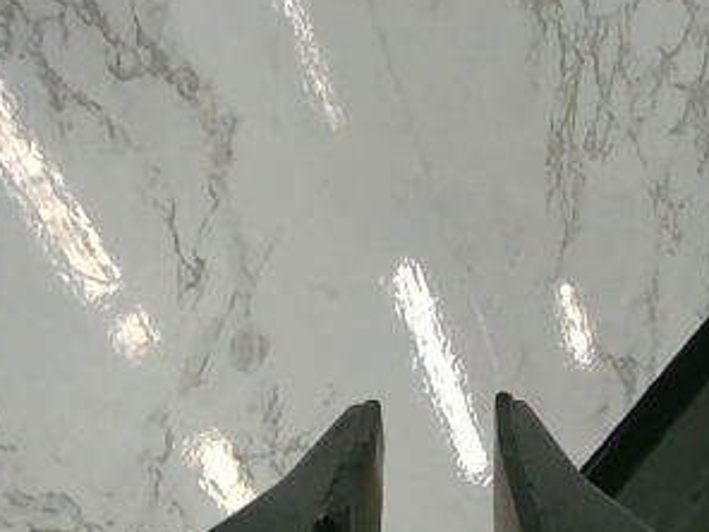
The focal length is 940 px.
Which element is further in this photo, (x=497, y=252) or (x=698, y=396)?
(x=698, y=396)

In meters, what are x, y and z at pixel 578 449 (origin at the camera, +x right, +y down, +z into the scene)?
(0.098, 0.080, 0.399)

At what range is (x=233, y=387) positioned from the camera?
0.871 ft

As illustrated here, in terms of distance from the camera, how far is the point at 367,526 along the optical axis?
0.130m

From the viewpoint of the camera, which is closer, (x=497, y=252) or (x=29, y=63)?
(x=29, y=63)

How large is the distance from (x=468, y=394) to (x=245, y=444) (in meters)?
0.096

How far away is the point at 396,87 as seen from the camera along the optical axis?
0.277 metres

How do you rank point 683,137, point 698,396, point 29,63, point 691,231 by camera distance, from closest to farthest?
point 29,63
point 683,137
point 691,231
point 698,396

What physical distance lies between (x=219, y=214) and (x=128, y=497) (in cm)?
7.8

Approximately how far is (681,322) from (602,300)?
0.074 metres

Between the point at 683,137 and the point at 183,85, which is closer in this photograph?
the point at 183,85

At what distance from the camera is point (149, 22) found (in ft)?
0.732

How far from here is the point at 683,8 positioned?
14.47 inches

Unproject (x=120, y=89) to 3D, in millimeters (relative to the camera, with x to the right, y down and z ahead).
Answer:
(-53, -40, 223)

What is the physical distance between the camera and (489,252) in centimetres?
32.5

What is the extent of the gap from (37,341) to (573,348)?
8.76 inches

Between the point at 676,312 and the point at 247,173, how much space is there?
255 mm

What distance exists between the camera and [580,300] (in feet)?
1.217

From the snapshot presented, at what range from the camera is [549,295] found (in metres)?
0.356

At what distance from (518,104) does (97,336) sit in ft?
0.526

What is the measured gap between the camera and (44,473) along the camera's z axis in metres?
0.234

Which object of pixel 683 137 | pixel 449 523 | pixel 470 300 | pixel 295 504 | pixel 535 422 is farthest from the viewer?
pixel 683 137

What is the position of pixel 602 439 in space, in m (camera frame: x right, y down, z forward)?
(0.111, 0.078, 0.410)
